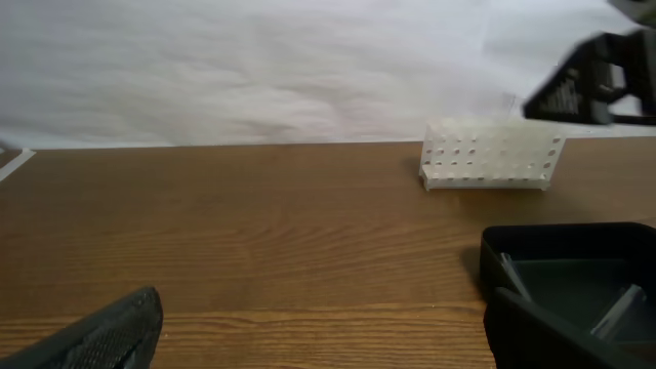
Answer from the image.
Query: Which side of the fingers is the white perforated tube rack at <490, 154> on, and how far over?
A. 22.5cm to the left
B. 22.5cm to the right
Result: B.
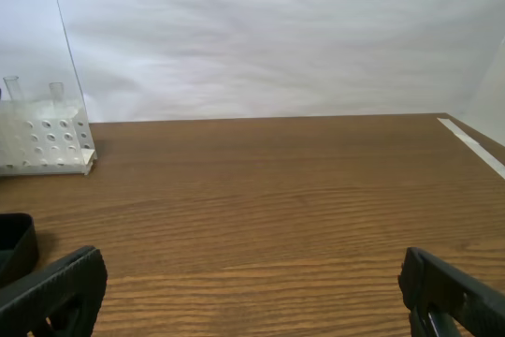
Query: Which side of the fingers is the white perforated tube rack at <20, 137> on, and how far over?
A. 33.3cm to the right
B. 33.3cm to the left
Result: B.
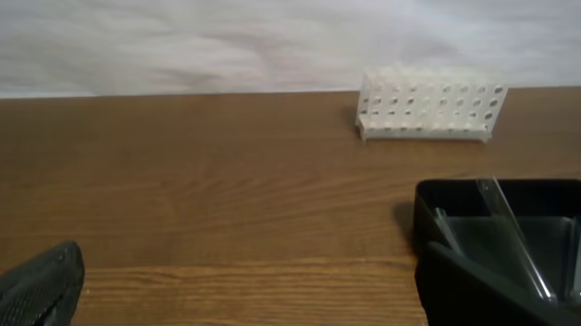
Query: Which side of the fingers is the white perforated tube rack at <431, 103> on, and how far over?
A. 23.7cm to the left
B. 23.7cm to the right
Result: B.
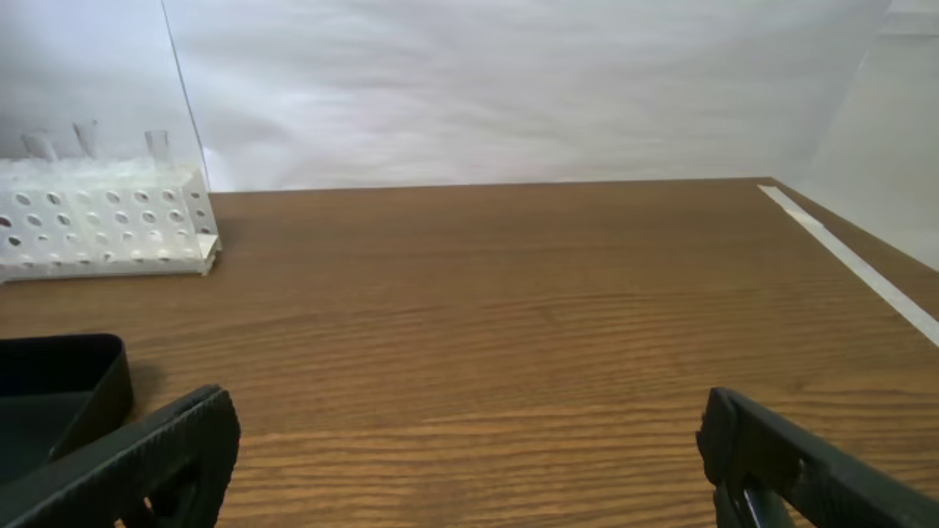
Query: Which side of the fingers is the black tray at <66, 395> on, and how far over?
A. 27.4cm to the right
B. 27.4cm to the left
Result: B.
